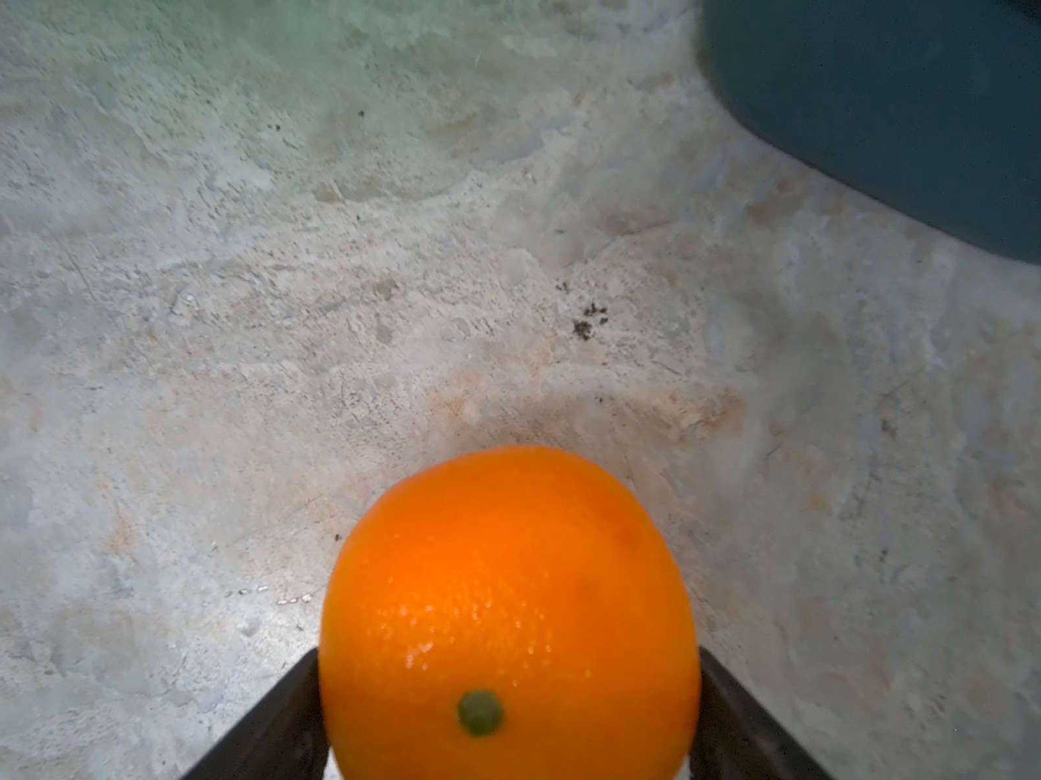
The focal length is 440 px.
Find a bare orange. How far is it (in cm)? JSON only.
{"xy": [507, 598], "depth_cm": 6.8}
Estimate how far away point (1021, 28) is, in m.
0.076
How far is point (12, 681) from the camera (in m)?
0.128
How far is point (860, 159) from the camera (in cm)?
11.6
